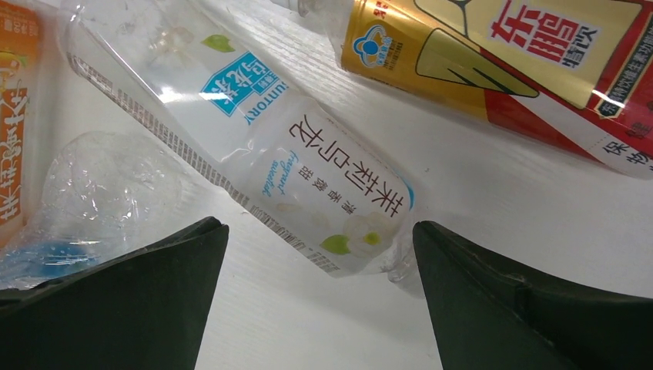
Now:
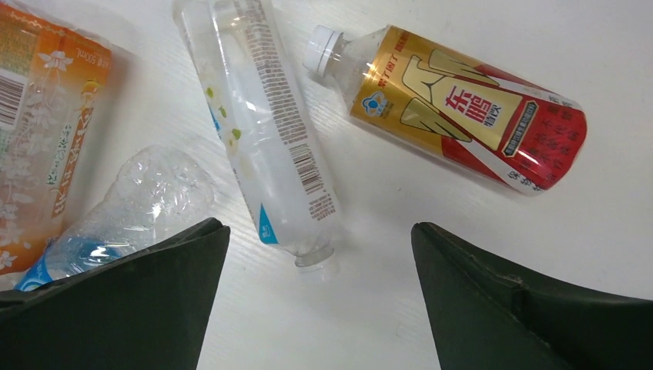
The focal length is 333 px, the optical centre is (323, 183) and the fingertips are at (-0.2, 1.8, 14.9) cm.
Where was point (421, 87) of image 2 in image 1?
[448, 9]
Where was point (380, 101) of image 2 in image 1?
[380, 41]
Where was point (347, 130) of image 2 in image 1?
[348, 91]
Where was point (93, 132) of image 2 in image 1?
[42, 119]
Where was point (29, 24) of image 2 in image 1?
out of view
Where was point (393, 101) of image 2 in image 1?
[402, 39]
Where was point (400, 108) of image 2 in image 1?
[413, 49]
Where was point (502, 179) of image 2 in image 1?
[592, 155]
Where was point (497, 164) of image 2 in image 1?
[584, 132]
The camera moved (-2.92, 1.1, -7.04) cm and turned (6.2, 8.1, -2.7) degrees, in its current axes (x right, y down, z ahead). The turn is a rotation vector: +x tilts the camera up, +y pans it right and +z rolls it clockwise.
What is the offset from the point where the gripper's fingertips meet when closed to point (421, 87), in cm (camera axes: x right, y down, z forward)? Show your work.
In image 1: (448, 9)
Lens distortion: small
With the camera's turn undone = (448, 9) rotated by (-6.2, -8.1, 2.7) degrees = (399, 63)
Shift in y = 63 - 87 = -24 px
Pixels from centre = 63 - 183 = -120 px
Depth = (focal length * move down - pixels from centre * move ahead) / shift = (333 * 1.1 - (-120) * (-7.04)) / (-24) = (366.3 - 844.8) / (-24) = -478.5 / (-24) = 19.9 cm
Right of the camera = (x - centre x) * depth / focal length = (421 - 323) * 19.9 / 333 = 5.9 cm
Down from the camera = (y - centre y) * depth / focal length = (87 - 183) * 19.9 / 333 = -5.7 cm
Offset = (right, down, depth) - fingertips = (5.9, -5.7, 19.9) - (-0.2, 1.8, 14.9) = (6.1, -7.5, 5.0) cm
Between the fingers? no
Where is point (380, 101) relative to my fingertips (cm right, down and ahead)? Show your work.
In image 1: (380, 41)
Lens distortion: small
With the camera's turn undone = (380, 41) rotated by (-6.2, -8.1, 2.7) degrees = (337, 85)
Shift in x = 337 - 380 = -43 px
Pixels from centre = 337 - 323 = 14 px
Depth = (focal length * move right - pixels from centre * move ahead) / shift = (333 * (-2.92) - 14 * (-7.04)) / (-43) = (-972.36 - (-98.56)) / (-43) = -873.8 / (-43) = 20.3 cm
Right of the camera = (x - centre x) * depth / focal length = (380 - 323) * 20.3 / 333 = 3.5 cm
Down from the camera = (y - centre y) * depth / focal length = (101 - 183) * 20.3 / 333 = -5.0 cm
Offset = (right, down, depth) - fingertips = (3.5, -5.0, 20.3) - (-0.2, 1.8, 14.9) = (3.7, -6.8, 5.4) cm
Between the fingers? no
